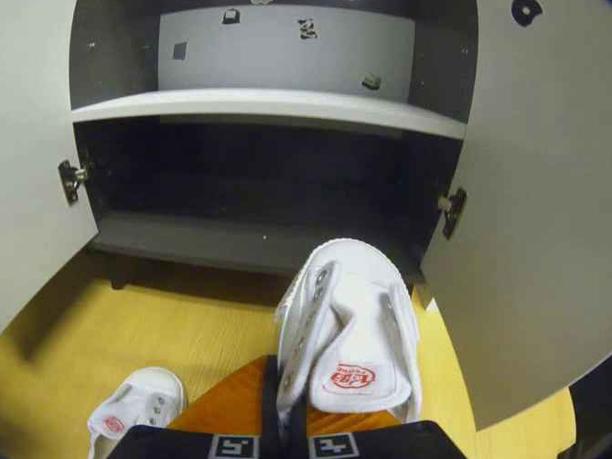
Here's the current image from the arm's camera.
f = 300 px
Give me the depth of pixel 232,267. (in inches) 13.8 inches.
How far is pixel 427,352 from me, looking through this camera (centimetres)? 37.9 centimetres.
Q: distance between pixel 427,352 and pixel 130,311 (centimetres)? 47.2 centimetres.
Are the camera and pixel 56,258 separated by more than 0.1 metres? Yep.
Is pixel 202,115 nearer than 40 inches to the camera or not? Yep.
